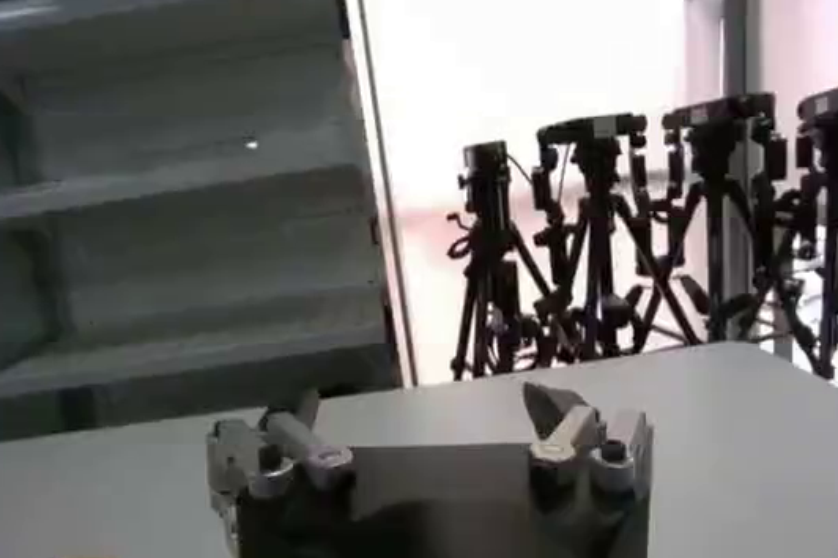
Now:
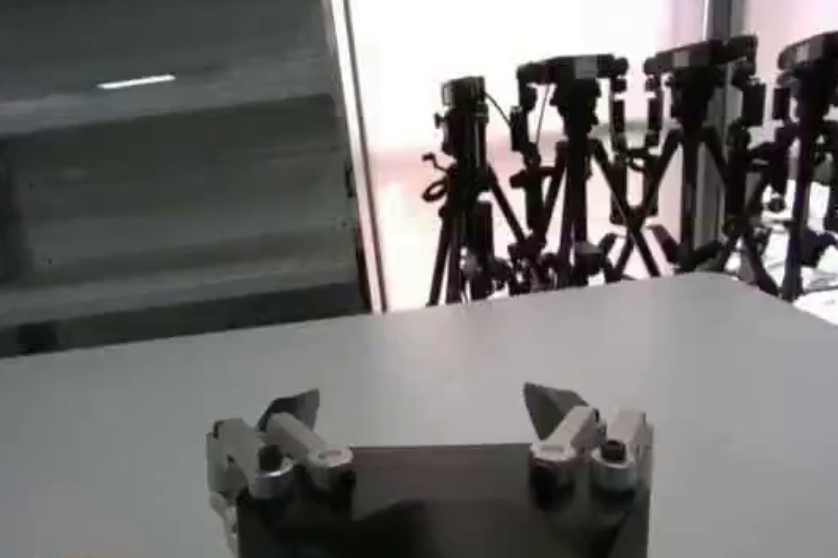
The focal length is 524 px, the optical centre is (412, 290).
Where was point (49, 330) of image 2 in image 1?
[87, 390]
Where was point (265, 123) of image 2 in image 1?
[295, 188]
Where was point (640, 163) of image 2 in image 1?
[664, 215]
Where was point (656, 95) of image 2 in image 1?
[676, 148]
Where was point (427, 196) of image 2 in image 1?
[452, 253]
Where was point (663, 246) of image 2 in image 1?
[692, 296]
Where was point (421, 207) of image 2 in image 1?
[446, 263]
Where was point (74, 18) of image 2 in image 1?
[121, 98]
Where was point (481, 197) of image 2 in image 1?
[505, 257]
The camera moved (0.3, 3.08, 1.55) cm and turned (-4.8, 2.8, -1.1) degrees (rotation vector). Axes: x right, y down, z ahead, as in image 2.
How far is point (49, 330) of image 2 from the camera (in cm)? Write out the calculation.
Match in image 1: (87, 390)
Lens distortion: small
With the camera's turn undone = (87, 390) rotated by (4.8, -2.8, 1.1) degrees = (53, 341)
Disparity in y = 341 - 330 = 11 px
Pixels from centre = 341 - 290 = 51 px
Depth = (focal length × move down - pixels from centre × move ahead) / disparity = (524 × 3.08 - 51 × 1.55) / 11 = (1613.92 - 79.05) / 11 = 1534.87 / 11 = 139.5 cm
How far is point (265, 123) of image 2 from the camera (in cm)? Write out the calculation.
Match in image 1: (295, 188)
Lens distortion: small
With the camera's turn undone = (295, 188) rotated by (4.8, -2.8, 1.1) degrees = (268, 137)
Disparity in y = 137 - 123 = 14 px
Pixels from centre = 137 - 290 = -153 px
Depth = (focal length × move down - pixels from centre × move ahead) / disparity = (524 × 3.08 - (-153) × 1.55) / 14 = (1613.92 - (-237.15)) / 14 = 1851.07 / 14 = 132.2 cm
